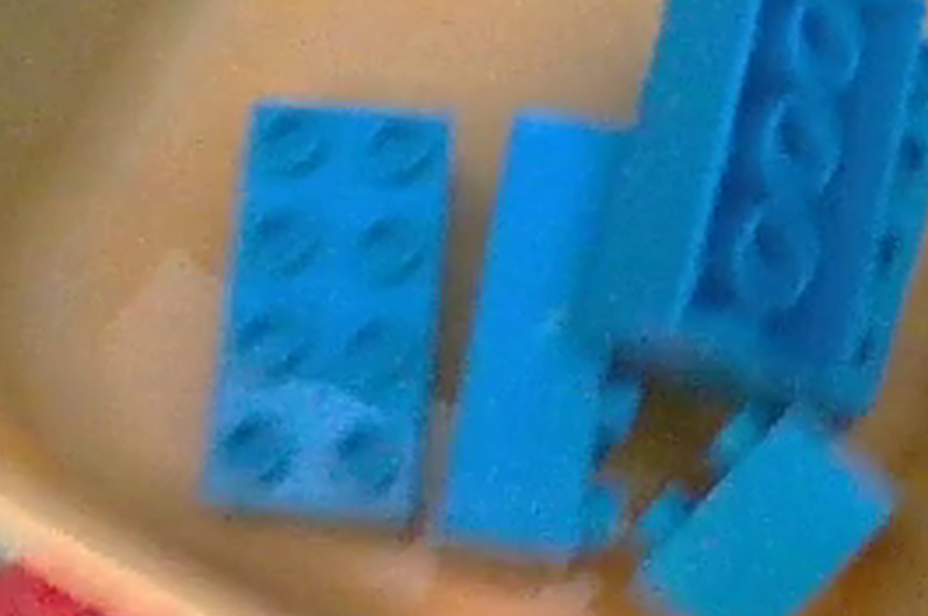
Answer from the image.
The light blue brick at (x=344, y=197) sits 206mm from the camera.
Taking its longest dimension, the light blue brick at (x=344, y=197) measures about 63mm.
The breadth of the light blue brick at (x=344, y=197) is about 31mm.
